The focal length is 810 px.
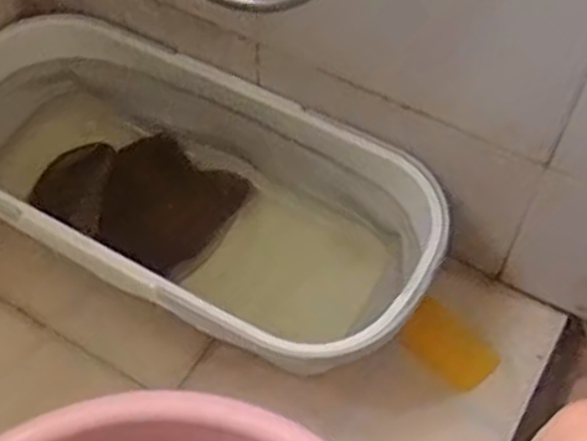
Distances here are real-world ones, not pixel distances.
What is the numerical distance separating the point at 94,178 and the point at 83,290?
0.129 m

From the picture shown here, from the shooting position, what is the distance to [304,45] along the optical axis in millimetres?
771

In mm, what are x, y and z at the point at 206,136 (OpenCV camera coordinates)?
(-98, -95, 908)

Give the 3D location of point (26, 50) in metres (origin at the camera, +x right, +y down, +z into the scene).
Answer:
(-0.294, -0.187, 0.880)

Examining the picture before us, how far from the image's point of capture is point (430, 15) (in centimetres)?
67.9

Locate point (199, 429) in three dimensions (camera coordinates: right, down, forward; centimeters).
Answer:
(-7.1, 15.7, 60.6)

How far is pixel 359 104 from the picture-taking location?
0.790 metres

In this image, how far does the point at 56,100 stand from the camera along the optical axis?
907mm

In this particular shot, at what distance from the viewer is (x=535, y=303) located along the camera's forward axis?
2.842 ft

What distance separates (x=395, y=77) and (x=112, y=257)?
305 millimetres

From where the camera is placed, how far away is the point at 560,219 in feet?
2.528

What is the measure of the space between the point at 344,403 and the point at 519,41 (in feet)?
1.198

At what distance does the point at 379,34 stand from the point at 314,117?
123mm

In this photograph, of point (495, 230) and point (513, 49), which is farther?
point (495, 230)

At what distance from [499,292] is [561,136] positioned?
23.4cm

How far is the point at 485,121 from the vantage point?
2.382ft

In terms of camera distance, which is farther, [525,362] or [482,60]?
[525,362]

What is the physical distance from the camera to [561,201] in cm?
75.2

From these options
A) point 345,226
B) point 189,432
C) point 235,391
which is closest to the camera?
point 189,432

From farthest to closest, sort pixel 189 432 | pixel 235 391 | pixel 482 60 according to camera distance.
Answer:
pixel 235 391 > pixel 482 60 > pixel 189 432

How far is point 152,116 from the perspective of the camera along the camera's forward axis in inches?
36.04

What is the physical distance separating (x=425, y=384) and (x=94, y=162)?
0.435 m

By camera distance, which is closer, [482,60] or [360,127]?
[482,60]
